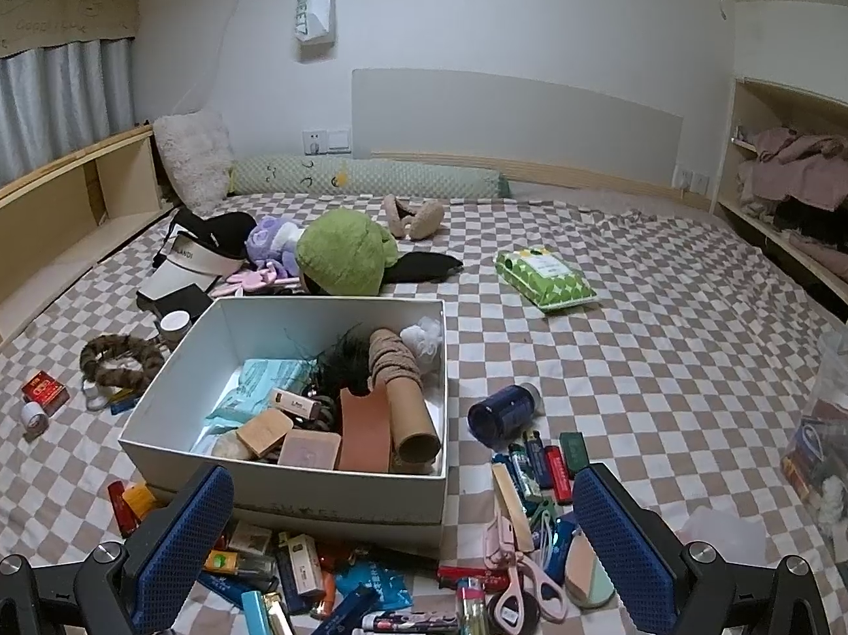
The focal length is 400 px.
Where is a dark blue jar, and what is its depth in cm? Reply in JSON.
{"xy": [503, 418], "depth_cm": 44.0}
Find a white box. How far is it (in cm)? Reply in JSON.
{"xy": [336, 489], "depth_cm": 30.3}
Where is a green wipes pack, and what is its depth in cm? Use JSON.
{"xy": [545, 280], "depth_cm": 66.8}
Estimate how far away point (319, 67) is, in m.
1.061
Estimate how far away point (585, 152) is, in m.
1.172
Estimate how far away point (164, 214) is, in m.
1.061
